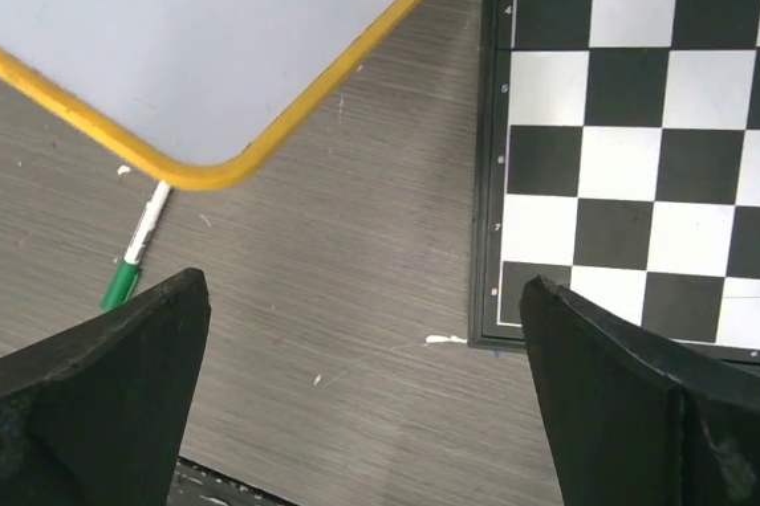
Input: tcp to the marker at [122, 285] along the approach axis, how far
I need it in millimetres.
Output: 128 millimetres
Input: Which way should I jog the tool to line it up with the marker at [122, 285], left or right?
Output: Left
